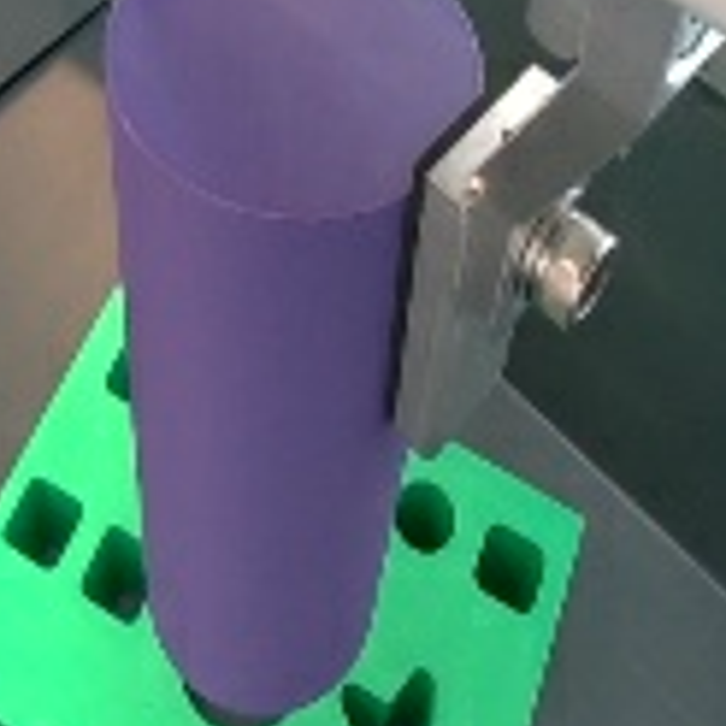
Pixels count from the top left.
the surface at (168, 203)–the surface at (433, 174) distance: 1.3 in
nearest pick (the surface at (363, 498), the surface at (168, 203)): the surface at (168, 203)
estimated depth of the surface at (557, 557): 15.8 in
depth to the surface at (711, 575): 18.2 in
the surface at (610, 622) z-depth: 17.6 in
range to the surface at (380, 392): 5.4 in
